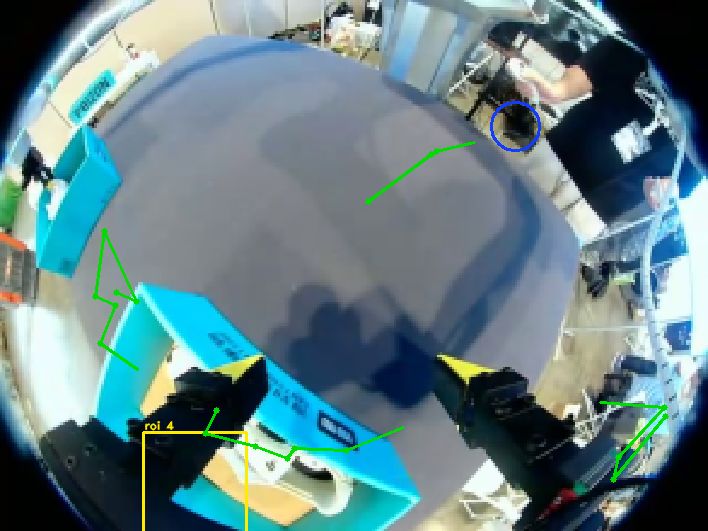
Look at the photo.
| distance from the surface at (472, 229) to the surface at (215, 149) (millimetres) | 506 |
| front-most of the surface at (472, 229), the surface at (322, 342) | surface at (322, 342) |
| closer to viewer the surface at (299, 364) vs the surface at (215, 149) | surface at (299, 364) |
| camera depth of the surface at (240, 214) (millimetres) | 334 |
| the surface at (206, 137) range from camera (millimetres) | 357 |
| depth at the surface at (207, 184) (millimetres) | 339 |
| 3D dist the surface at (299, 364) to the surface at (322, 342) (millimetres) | 46 |
